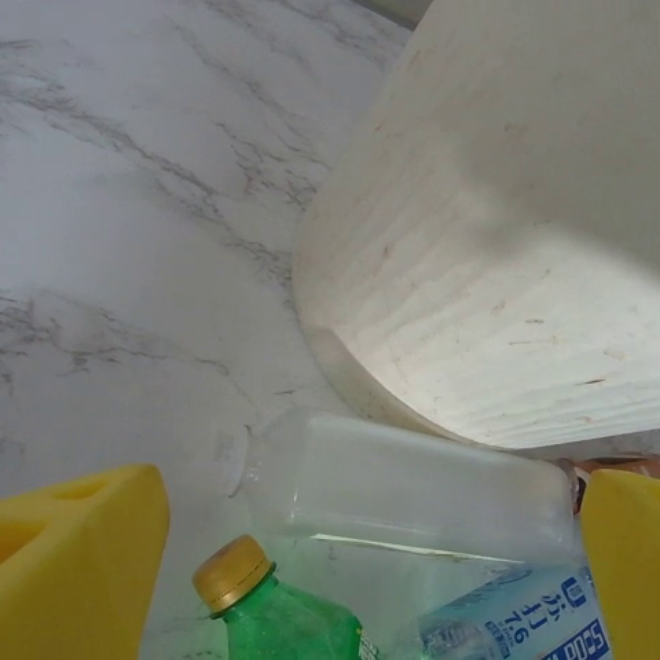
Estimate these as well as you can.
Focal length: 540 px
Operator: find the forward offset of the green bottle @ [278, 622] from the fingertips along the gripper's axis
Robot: 6.1 centimetres more.
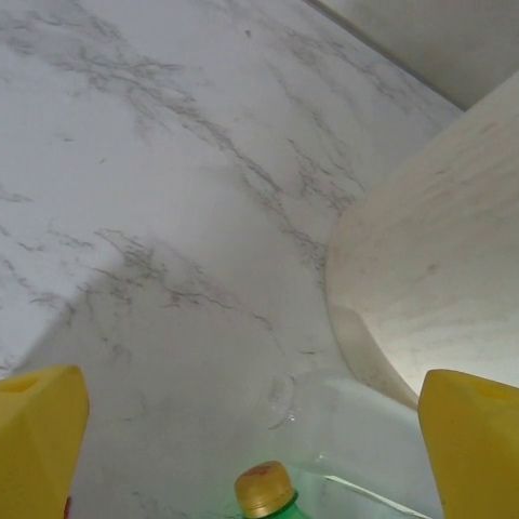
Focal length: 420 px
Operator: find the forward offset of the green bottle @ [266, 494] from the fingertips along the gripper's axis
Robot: 6.0 centimetres more.
